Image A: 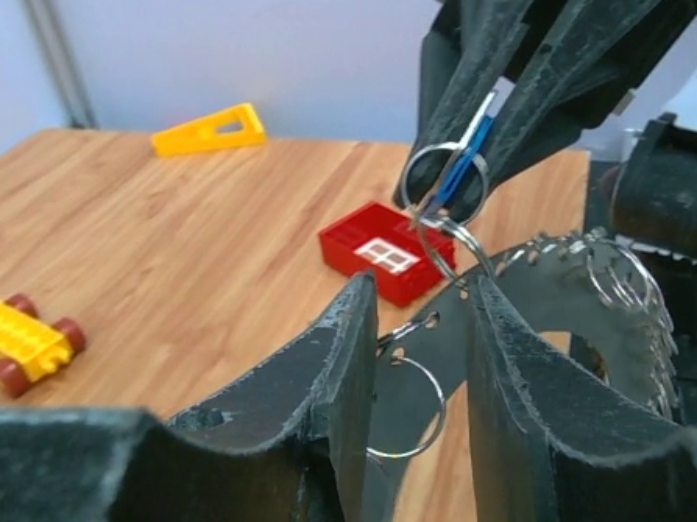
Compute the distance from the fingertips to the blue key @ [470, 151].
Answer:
1.2 inches
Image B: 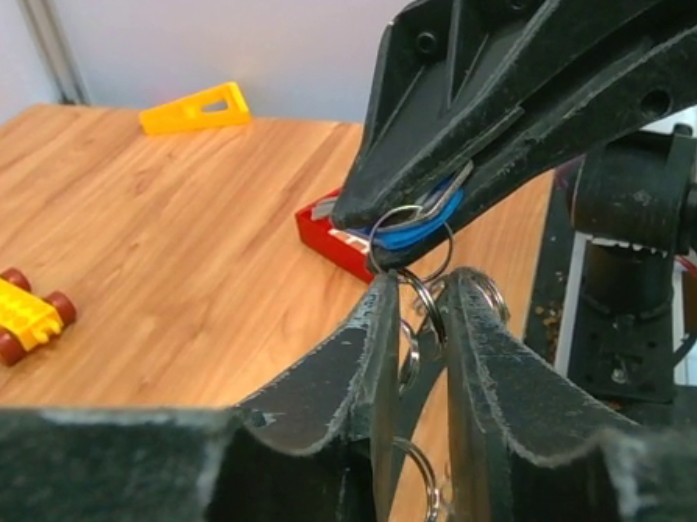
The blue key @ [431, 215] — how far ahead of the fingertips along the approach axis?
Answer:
0.4 inches
